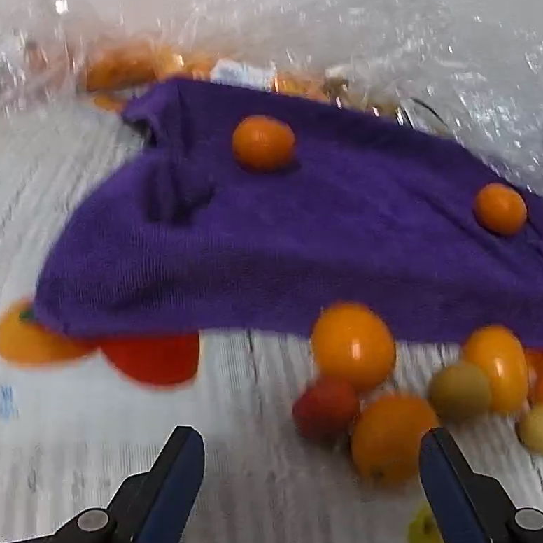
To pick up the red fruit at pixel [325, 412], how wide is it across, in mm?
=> 25 mm.
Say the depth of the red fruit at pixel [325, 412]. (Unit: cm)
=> 14.3 cm.
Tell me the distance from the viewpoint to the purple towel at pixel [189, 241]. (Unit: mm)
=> 150 mm.
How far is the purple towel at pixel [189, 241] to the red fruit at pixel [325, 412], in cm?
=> 7.7 cm.
